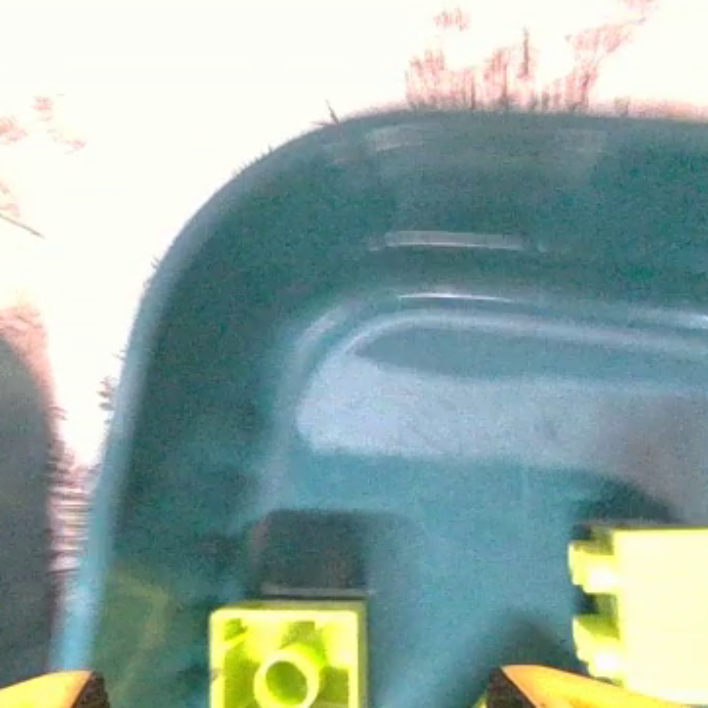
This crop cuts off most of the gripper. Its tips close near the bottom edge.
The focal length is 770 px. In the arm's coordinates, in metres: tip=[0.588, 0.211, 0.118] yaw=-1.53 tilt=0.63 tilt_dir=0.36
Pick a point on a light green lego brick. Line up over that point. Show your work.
Light green lego brick: pixel (284, 681)
Spot straight below the gripper: (382, 622)
Gap right in the picture ≈ -0.022 m
Gap up in the picture ≈ -0.012 m
Picture right, in the arm's axes = (cos(yaw), sin(yaw)) = (cos(-1.53), sin(-1.53)) = (0.041, -0.999)
Picture up, in the arm's axes = (-sin(yaw), cos(yaw)) = (0.999, 0.041)
Move = gap right * picture right + gap up * picture up = -0.022 * (0.041, -0.999) + (-0.012) * (0.999, 0.041) = (-0.013, 0.021) m
Goal = tip + move = (0.588, 0.211) + (-0.013, 0.021) = (0.575, 0.232) m
Distance to move = sqrt((-0.013)^2 + 0.021^2) = 0.025 m
Lined up before moving (within 0.02 m)? 0.025 >= 0.02, so no
